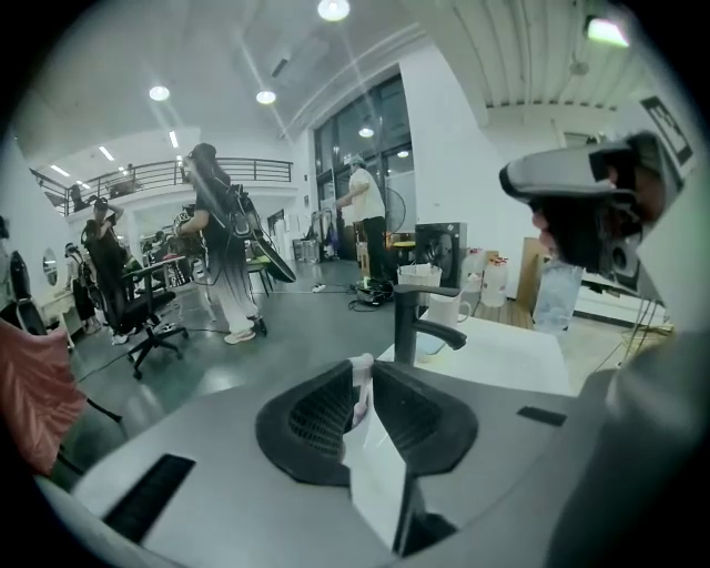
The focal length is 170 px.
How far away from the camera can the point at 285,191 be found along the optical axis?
5.070 meters

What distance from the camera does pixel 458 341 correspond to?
211 millimetres

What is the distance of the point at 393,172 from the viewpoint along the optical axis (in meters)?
3.154

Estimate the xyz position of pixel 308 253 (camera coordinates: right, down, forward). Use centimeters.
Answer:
(-147.0, -83.3, 477.0)

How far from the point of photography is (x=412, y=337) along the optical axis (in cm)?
27.3

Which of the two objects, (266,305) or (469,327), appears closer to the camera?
(469,327)

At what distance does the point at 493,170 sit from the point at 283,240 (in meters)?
6.186

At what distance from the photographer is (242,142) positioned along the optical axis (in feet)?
12.446

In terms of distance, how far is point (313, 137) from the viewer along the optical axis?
4340mm

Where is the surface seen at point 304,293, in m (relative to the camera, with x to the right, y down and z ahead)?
(-0.748, 0.161, 2.232)

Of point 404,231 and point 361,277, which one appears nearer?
point 361,277

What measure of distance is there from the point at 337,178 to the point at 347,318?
420.7cm

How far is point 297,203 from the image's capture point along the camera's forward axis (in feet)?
17.466

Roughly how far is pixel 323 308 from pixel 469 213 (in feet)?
8.119

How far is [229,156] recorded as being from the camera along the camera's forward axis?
3.670 metres

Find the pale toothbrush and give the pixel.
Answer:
(364, 385)

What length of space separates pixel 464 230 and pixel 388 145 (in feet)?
8.297

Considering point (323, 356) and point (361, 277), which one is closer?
point (323, 356)
